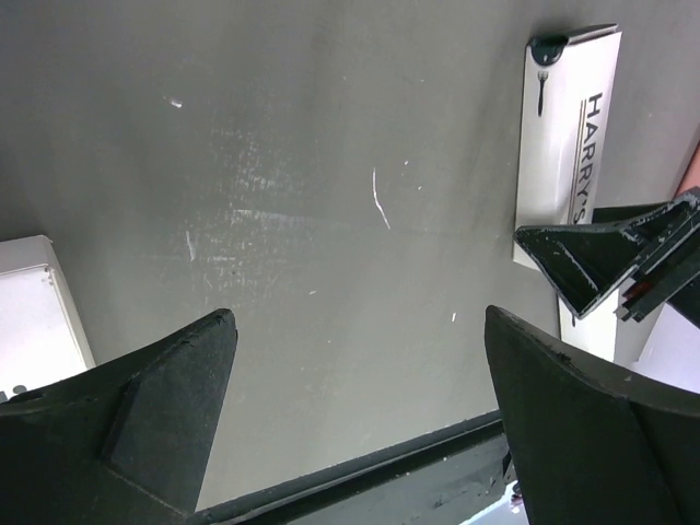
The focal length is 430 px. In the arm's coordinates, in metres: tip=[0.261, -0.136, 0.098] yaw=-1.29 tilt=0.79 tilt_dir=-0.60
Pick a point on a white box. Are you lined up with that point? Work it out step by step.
White box: pixel (568, 121)
Spot straight below the gripper: (254, 248)
Offset right in the picture ~ 0.208 m
Offset up in the picture ~ 0.050 m
Picture right, in the arm's axes = (cos(yaw), sin(yaw)) = (cos(-1.29), sin(-1.29)) = (0.277, -0.961)
Picture up, in the arm's axes = (-sin(yaw), cos(yaw)) = (0.961, 0.277)
Move = offset right * picture right + offset up * picture up = 0.208 * (0.277, -0.961) + 0.050 * (0.961, 0.277) = (0.106, -0.186) m
Goal = tip + move = (0.261, -0.136) + (0.106, -0.186) = (0.367, -0.322) m
Distance to move = sqrt(0.106**2 + (-0.186)**2) = 0.214 m
Lined up (within 0.02 m)? 0.214 >= 0.02, so no
